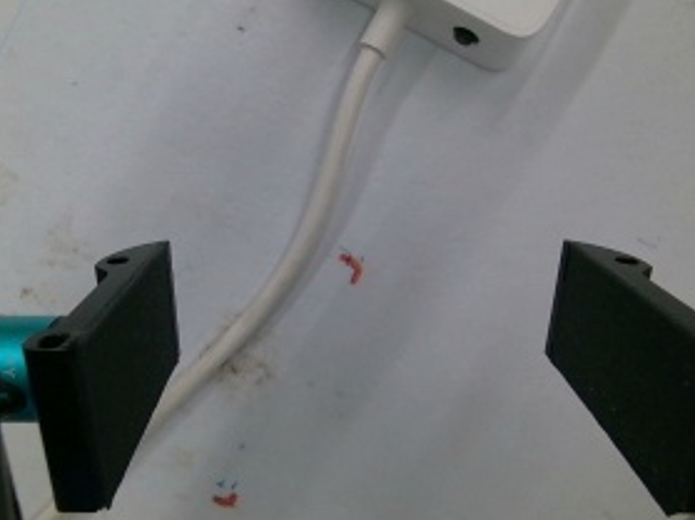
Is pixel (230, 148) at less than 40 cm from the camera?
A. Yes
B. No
A
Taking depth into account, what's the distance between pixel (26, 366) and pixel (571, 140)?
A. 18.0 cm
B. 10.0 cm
A
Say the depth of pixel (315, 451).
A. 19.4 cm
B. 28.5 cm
A
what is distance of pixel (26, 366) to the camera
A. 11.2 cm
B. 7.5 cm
B
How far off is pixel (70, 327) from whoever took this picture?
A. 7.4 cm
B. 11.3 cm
A
